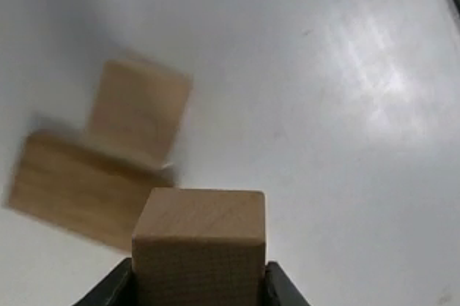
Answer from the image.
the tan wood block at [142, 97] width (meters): 0.03
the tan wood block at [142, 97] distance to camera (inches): 7
